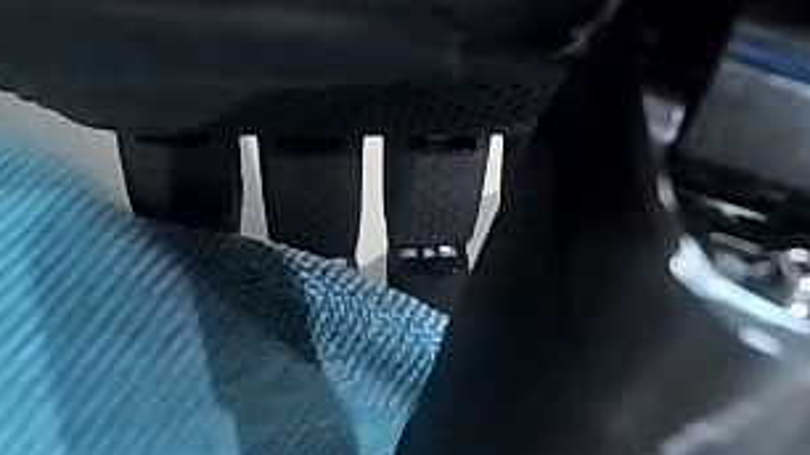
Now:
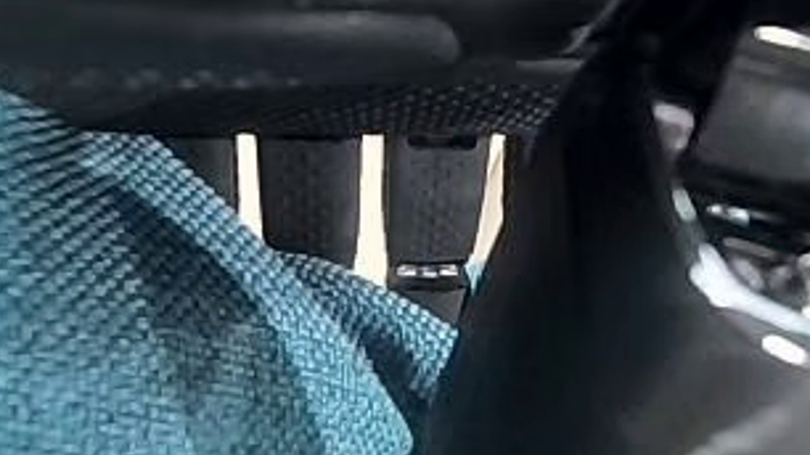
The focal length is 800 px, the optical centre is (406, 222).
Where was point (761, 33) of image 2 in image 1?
moved
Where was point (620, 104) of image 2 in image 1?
on the gripper
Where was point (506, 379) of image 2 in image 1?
on the gripper
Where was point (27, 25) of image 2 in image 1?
on the gripper
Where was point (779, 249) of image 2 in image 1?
on the gripper
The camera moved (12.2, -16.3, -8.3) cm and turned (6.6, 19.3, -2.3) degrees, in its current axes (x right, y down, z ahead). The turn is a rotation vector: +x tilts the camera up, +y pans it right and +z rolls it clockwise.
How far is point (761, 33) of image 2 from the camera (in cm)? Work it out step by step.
Match in image 1: it moved, so can't triangulate
Depth ~ 6.6 cm
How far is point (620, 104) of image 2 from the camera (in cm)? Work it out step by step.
Match in image 1: it moves with the camera, so can't triangulate
Depth ~ 7.0 cm
